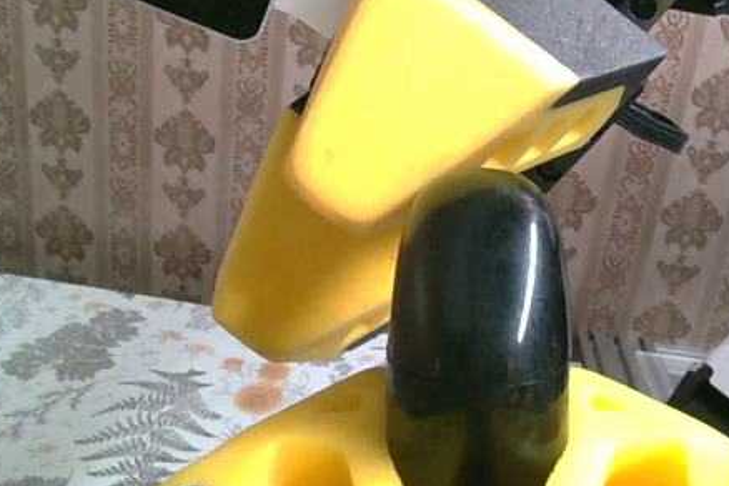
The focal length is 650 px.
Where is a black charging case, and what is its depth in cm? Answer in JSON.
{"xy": [471, 340], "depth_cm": 6.4}
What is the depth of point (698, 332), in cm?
75.4
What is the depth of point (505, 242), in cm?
7.0
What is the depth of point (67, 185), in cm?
73.5
